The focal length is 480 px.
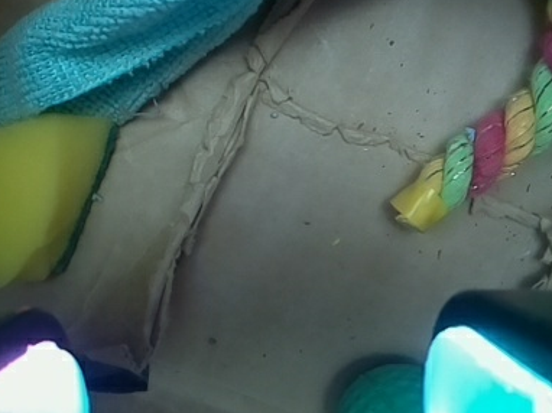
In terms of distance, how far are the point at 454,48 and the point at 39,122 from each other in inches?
4.58

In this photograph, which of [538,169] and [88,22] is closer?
[88,22]

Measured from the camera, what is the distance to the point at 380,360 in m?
0.160

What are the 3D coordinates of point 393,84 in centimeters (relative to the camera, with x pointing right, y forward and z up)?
(3.5, 14.2, 3.6)

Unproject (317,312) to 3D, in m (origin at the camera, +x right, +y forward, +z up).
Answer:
(0.013, 0.156, -0.034)

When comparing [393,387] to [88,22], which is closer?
[88,22]

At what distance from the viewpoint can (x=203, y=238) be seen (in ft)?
0.485

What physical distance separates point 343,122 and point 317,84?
1.4 cm

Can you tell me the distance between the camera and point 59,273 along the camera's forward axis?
138 mm

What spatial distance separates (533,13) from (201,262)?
12.3 cm

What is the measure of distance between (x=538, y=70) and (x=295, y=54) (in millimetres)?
67

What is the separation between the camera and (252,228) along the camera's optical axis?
14.8 centimetres

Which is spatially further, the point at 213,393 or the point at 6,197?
the point at 213,393

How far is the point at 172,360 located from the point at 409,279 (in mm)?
80

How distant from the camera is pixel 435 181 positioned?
0.135 m

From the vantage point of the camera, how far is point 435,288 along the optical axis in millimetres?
156

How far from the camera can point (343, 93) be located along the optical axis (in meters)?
0.141

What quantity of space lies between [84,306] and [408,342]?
0.102m

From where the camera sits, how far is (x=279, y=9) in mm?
131

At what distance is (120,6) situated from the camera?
8.6 cm

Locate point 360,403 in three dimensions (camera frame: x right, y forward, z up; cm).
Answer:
(2.4, 13.9, -5.6)
